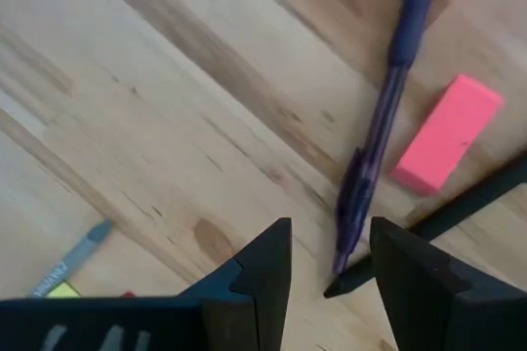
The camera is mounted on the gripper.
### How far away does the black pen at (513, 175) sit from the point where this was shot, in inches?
5.2 inches or so.

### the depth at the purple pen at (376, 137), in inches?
The depth is 5.4 inches.

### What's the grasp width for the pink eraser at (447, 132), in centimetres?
Roughly 2.1 centimetres.

